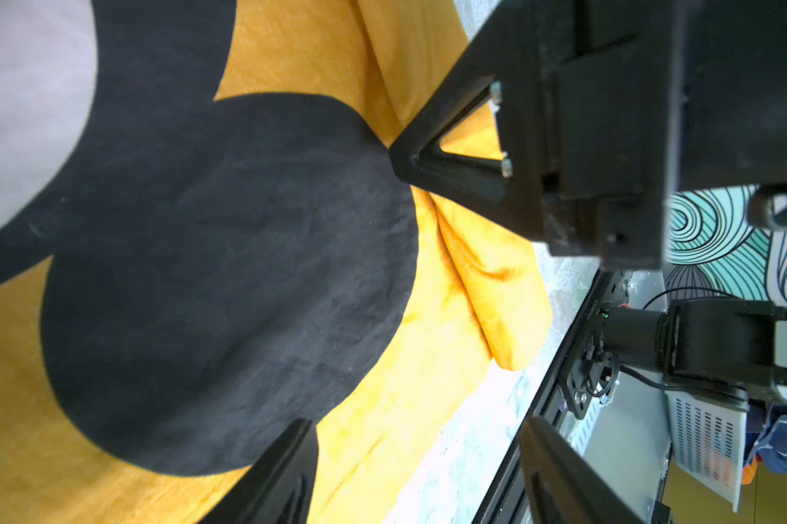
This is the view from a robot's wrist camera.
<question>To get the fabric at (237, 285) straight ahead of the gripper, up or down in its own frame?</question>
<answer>up</answer>
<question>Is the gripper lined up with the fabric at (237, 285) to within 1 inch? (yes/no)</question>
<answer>no</answer>
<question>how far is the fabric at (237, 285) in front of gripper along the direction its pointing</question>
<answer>1.8 inches</answer>
